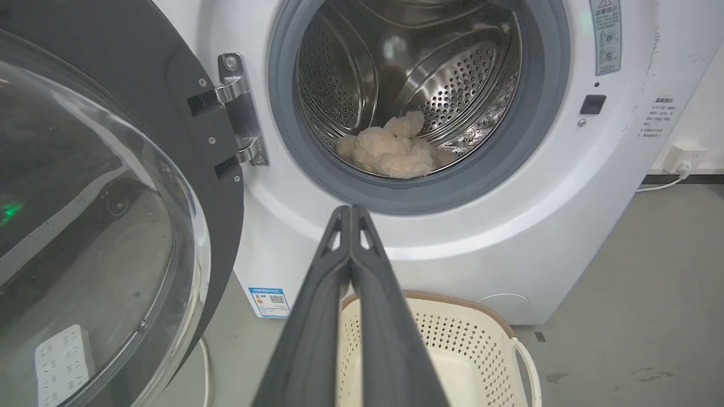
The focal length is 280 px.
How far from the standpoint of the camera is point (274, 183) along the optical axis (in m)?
0.428

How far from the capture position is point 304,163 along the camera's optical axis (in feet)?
1.313

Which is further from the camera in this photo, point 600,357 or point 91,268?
point 600,357

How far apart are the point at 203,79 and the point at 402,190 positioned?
0.310 meters

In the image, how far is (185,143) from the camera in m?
0.280

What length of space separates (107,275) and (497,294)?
57.6 cm

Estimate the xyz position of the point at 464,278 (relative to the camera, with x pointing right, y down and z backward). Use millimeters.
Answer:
(183, 113, -496)

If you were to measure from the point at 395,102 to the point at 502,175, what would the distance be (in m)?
0.271

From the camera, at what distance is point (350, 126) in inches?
21.80

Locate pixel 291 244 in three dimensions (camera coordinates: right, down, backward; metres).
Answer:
(-0.122, 0.050, -0.480)

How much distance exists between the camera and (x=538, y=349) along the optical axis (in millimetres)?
581

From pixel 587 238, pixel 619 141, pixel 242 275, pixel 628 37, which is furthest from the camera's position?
pixel 242 275

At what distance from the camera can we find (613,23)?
269 millimetres

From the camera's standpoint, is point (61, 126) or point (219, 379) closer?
point (61, 126)

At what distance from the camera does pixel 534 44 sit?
0.297 m

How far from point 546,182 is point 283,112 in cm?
37.4

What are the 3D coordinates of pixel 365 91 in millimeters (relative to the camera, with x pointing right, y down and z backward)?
(7, -240, -534)

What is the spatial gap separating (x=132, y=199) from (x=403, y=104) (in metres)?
0.475

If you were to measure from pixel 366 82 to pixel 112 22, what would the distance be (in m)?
0.397

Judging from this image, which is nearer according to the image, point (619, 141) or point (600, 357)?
point (619, 141)

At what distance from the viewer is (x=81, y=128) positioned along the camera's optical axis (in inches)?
7.16

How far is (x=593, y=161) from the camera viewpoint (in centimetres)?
35.2

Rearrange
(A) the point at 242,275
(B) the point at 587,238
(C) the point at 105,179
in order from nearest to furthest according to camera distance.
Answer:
(C) the point at 105,179 → (B) the point at 587,238 → (A) the point at 242,275
